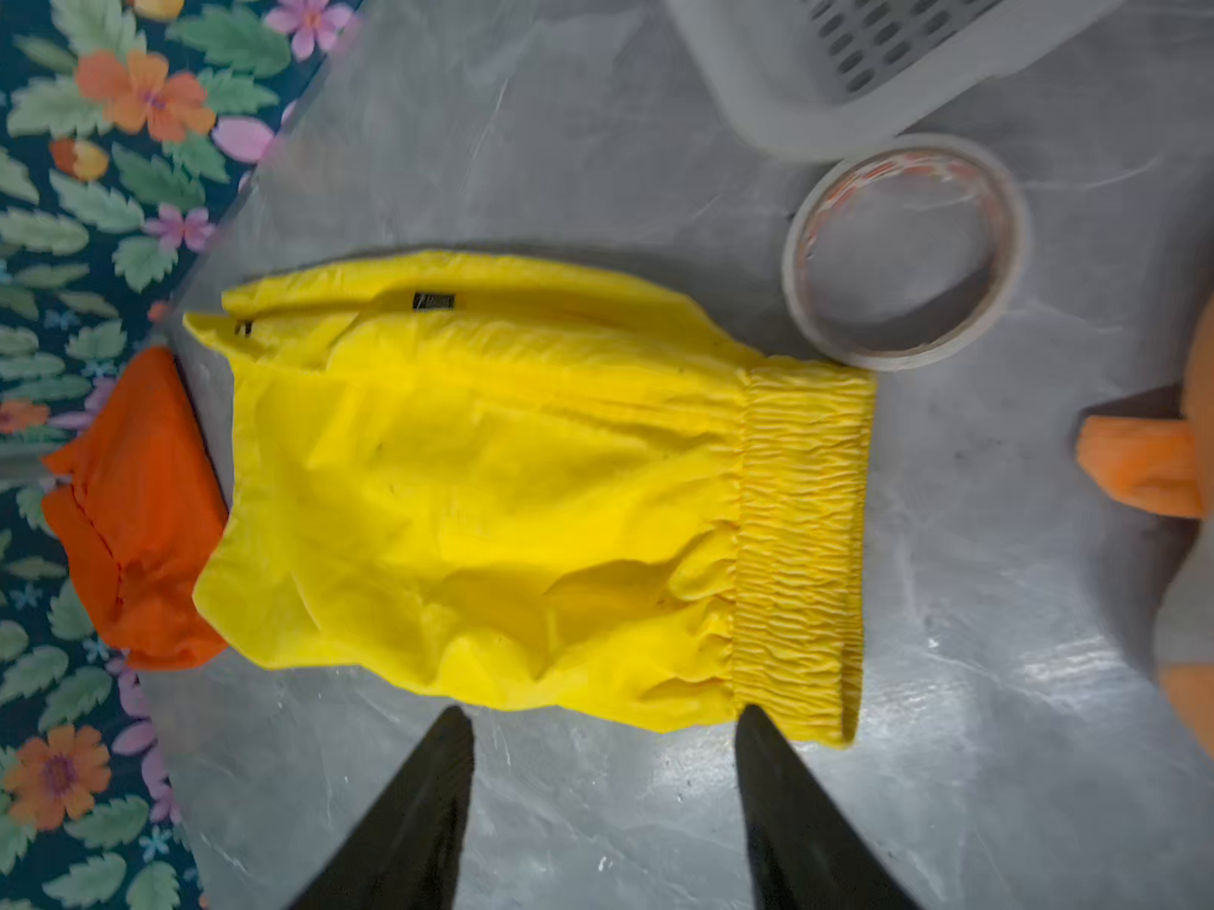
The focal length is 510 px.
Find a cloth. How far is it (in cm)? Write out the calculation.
Location: (136, 519)
Endpoints: (100, 411), (190, 667)
Apparent size = sqrt((190 - 100)**2 + (667 - 411)**2) = 271 px
Physical size ~ 27.9 cm
Depth = focal length * physical size / apparent size = 510 * 27.9 / 271 = 52.5 cm
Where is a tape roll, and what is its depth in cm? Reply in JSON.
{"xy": [945, 159], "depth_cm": 21.7}
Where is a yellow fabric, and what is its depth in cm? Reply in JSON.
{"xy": [551, 494], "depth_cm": 28.3}
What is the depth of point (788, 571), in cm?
22.6
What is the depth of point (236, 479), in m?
0.488
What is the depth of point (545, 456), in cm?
28.8
